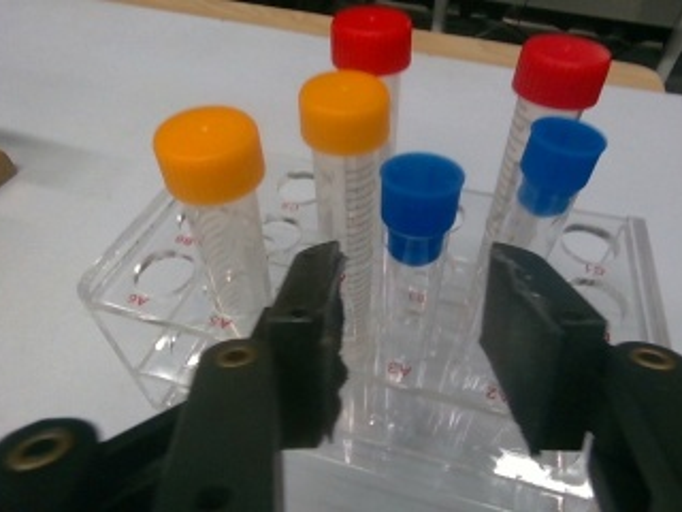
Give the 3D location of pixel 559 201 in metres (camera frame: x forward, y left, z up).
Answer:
(0.104, -0.051, 0.013)

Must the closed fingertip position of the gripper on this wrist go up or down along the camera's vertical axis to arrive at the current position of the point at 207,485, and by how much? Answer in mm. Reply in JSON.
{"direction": "down", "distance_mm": 17}

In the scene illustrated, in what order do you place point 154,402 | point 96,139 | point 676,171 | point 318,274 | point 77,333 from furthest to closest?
point 96,139, point 676,171, point 77,333, point 154,402, point 318,274

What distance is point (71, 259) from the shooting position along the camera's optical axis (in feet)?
0.780

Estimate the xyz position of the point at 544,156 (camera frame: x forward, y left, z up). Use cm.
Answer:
(9.8, -4.4, 2.2)

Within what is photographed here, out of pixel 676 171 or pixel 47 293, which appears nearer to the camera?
pixel 47 293

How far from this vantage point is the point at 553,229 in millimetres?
103

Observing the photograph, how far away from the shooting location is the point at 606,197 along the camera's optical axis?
0.850ft

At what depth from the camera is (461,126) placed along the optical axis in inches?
12.32

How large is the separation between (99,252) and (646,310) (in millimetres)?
237

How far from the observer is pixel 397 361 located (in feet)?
0.390

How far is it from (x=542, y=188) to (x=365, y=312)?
5.5 centimetres

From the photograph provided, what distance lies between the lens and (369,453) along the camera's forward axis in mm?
163

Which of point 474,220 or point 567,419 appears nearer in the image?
point 567,419

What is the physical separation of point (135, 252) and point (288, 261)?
0.155ft

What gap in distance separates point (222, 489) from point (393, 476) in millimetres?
129

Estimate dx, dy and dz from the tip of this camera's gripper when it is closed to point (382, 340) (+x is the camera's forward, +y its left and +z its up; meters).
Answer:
(0.012, 0.004, -0.016)

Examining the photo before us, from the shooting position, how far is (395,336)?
0.396 ft

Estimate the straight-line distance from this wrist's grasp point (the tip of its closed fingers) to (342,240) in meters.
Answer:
0.024

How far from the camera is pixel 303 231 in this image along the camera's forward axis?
0.150 meters

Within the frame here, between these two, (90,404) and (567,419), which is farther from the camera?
(90,404)

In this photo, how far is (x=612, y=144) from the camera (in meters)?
0.295

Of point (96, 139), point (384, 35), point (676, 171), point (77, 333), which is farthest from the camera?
point (96, 139)

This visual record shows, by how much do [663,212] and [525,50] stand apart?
201 millimetres

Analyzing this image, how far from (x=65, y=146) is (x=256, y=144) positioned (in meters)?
0.267

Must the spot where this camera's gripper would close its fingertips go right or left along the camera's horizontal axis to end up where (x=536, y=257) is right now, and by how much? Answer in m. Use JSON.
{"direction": "right", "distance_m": 0.023}

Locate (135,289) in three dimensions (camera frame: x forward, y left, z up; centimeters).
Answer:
(13.4, 5.8, -0.9)
